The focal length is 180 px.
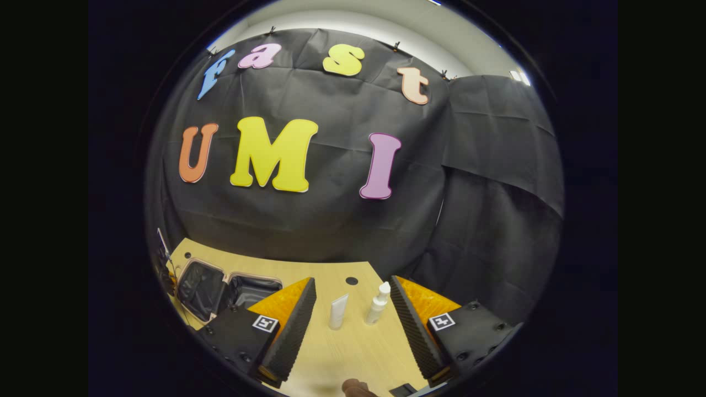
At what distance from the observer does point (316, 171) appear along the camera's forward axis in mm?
711

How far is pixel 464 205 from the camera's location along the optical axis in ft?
2.81

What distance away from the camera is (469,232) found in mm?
821

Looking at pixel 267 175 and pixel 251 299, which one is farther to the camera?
pixel 267 175

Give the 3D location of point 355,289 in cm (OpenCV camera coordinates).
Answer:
(1.6, 36.0, 71.4)

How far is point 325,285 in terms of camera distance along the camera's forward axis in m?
0.70

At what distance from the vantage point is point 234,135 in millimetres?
570

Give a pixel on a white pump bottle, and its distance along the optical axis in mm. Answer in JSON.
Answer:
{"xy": [378, 304], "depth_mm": 466}

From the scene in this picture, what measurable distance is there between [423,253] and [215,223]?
1170mm

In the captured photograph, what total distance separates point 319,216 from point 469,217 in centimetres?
76.8

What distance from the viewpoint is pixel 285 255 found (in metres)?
0.80

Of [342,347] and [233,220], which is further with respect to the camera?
[233,220]

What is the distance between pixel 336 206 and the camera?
2.532ft

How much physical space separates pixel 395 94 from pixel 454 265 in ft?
3.48

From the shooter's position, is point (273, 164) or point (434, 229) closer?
point (273, 164)

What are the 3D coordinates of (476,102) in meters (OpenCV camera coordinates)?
(0.724, -0.738, 0.659)

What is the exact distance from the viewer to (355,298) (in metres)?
0.66

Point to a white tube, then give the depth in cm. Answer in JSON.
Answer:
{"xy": [337, 312], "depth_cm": 42.5}

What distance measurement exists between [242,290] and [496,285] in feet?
3.72
